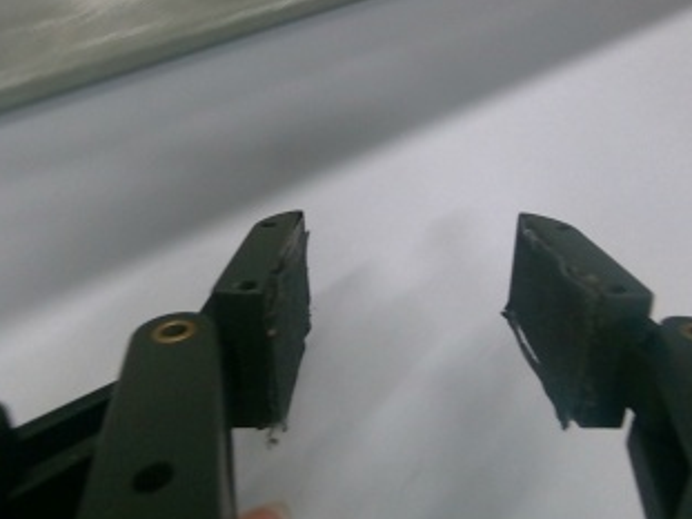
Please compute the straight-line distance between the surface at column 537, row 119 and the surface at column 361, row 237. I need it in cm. Around 8.0 cm.
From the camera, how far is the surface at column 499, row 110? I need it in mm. 161 mm from the camera.
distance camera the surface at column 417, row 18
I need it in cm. 17.7 cm from the camera.
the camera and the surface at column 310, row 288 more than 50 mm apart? Yes.
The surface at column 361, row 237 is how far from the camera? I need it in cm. It's about 13.3 cm away.
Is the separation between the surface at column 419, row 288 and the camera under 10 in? Yes.
